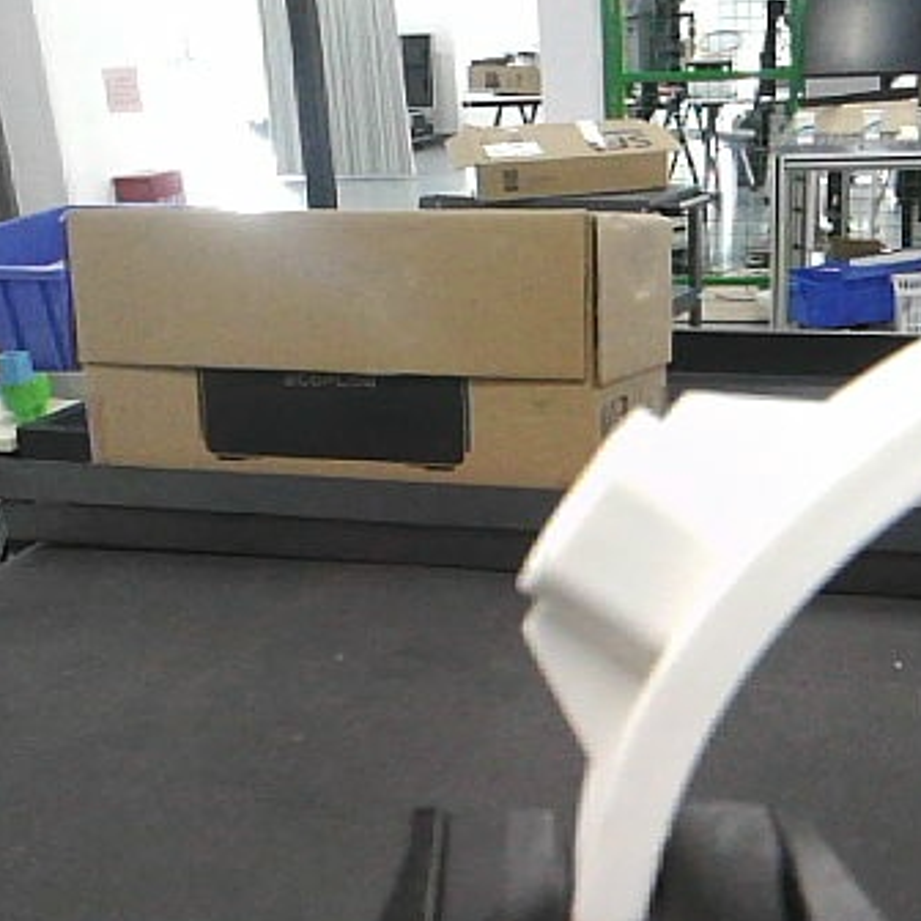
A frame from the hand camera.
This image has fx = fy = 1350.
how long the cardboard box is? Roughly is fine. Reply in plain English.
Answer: 0.49 m end to end.
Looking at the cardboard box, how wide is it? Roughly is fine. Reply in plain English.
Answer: Around 0.21 m across.
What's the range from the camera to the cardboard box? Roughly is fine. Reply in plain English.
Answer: 1.07 m or so.
